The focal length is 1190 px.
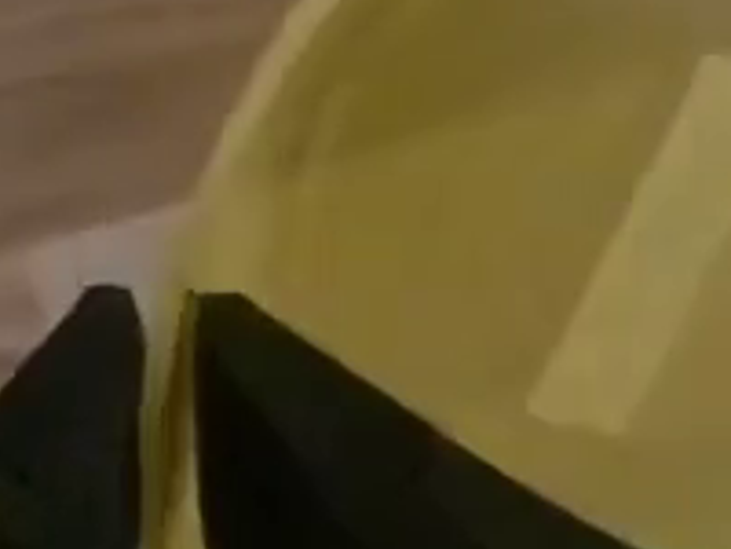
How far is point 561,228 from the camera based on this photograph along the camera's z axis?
0.144 m

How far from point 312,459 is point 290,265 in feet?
0.210

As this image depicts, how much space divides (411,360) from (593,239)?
0.97 inches

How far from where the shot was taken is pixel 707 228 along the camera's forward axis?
0.147 metres

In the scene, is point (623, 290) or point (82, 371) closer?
point (82, 371)

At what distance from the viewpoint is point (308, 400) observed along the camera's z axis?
0.084m

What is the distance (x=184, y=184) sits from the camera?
0.463 feet

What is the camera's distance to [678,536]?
160 mm

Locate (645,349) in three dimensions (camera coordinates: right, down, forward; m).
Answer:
(0.031, 0.008, 0.151)

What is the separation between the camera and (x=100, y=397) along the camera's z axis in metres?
0.081

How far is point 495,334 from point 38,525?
3.49 inches

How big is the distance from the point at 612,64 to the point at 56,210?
6.5 centimetres

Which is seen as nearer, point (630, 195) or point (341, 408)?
point (341, 408)

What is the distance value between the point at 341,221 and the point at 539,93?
26mm

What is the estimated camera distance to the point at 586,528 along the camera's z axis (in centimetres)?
7.1

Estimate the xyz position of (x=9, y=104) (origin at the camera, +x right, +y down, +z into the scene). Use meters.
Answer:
(-0.041, -0.020, 0.133)

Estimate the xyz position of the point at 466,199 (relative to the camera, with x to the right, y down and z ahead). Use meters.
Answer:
(0.011, -0.009, 0.140)

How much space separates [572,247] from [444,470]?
7.3 centimetres

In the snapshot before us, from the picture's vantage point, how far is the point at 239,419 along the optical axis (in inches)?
3.36

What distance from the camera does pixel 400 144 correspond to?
0.447ft
